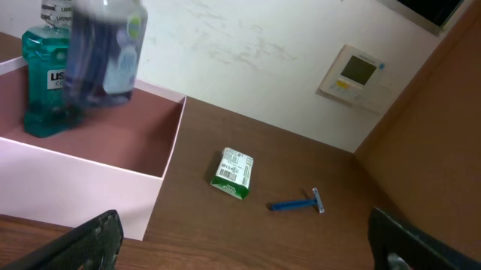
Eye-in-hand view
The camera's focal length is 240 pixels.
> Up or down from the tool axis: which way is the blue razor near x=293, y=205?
Down
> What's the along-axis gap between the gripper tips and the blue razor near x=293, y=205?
0.247 m
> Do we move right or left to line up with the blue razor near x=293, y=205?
Right
